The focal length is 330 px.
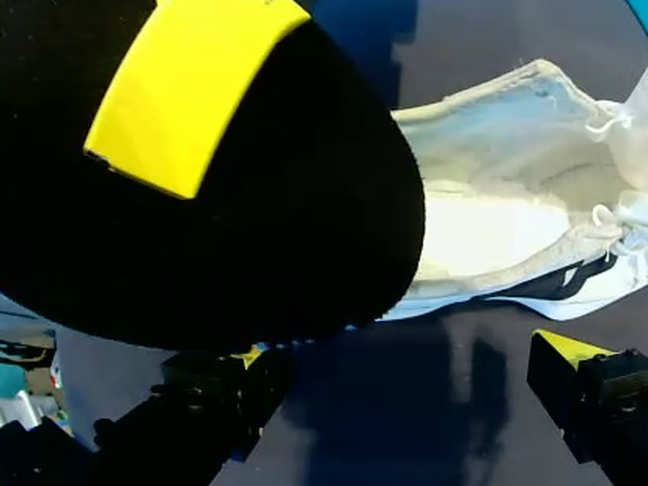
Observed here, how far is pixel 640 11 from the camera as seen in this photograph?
0.561 feet

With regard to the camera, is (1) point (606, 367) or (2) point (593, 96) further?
(2) point (593, 96)

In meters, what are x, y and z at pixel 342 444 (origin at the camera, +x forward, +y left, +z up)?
(0.179, -0.003, -0.125)

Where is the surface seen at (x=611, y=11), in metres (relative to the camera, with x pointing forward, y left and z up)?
(0.191, -0.298, 0.260)

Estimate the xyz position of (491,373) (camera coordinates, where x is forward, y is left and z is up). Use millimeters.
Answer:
(168, -94, -81)

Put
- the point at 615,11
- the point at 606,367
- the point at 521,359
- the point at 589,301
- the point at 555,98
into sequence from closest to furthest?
the point at 606,367, the point at 555,98, the point at 589,301, the point at 521,359, the point at 615,11

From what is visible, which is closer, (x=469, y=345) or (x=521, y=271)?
(x=521, y=271)

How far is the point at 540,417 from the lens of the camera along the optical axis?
154 millimetres

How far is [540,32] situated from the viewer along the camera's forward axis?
0.204m

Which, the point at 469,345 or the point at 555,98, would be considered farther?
the point at 469,345

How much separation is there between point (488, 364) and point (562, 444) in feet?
0.278

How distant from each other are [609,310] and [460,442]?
5.18 inches

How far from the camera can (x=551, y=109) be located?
3.61 inches

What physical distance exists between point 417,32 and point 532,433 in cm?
31.4

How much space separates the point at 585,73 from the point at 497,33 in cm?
8.7

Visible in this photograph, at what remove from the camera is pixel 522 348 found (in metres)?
0.166

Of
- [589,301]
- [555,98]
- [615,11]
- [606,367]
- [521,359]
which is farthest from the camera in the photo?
[615,11]

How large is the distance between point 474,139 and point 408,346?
12.2cm

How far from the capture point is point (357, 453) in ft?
0.577

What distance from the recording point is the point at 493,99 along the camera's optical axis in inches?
3.82

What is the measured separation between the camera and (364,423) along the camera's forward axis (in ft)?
0.588

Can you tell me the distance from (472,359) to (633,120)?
0.504 feet

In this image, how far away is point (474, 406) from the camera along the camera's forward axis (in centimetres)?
16.6
